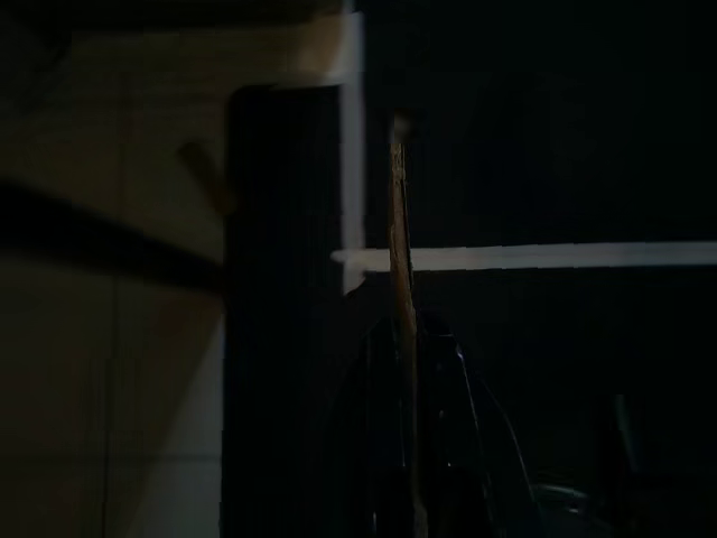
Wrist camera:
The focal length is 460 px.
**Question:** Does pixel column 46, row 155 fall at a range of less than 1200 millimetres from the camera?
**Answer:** Yes.

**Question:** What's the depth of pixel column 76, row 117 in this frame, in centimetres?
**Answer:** 81.9 centimetres.

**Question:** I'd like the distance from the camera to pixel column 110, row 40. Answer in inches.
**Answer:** It's roughly 33.0 inches from the lens.

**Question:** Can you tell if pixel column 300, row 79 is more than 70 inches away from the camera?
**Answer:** No.

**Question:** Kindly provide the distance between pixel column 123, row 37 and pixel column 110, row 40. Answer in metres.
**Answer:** It comes to 0.028 metres.

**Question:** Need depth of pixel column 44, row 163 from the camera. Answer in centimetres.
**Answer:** Its depth is about 80.5 centimetres.

